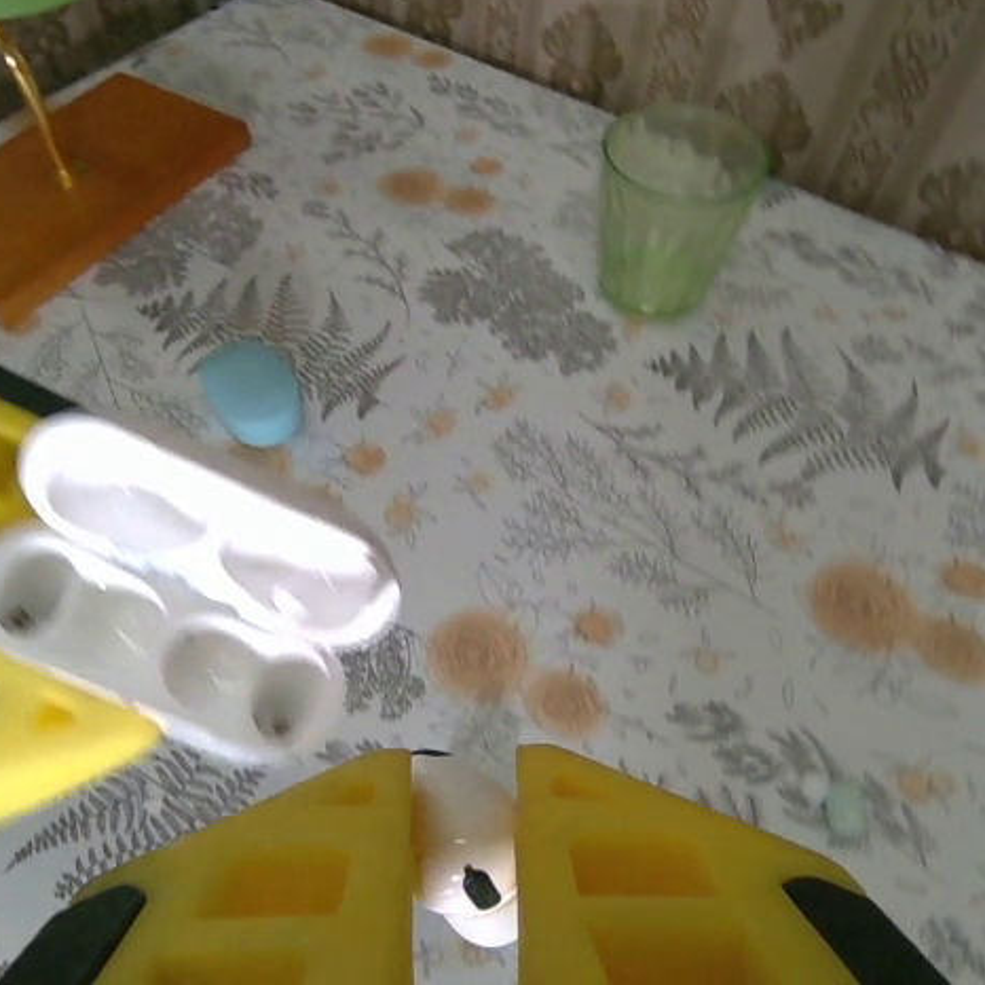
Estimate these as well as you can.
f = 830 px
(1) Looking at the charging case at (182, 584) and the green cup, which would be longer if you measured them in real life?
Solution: green cup
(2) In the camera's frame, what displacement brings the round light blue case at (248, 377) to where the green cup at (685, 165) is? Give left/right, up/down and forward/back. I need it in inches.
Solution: 8.8 right, then 4.5 up, then 1.1 forward
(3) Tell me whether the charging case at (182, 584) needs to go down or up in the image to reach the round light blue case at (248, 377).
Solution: up
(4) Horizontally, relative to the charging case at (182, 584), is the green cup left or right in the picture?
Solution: right
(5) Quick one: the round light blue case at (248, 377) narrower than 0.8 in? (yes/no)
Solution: No
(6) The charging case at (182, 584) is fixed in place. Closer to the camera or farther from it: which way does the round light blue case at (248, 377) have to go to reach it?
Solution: closer
